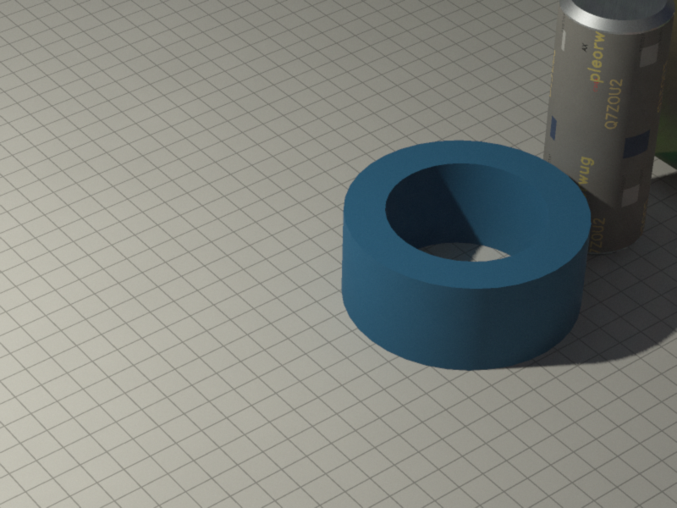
Depth estimate for the spot at pixel column 672, row 46, please. Use millimeters. Answer in JSON. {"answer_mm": 1118}
Depth estimate for the spot at pixel column 546, row 160, please. Use millimeters. Answer in JSON. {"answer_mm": 968}
Depth estimate for the spot at pixel column 470, row 311, please. Use millimeters. Answer in JSON. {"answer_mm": 892}
Depth estimate for the spot at pixel column 408, row 233, please. Use millimeters. Answer in JSON. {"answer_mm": 973}
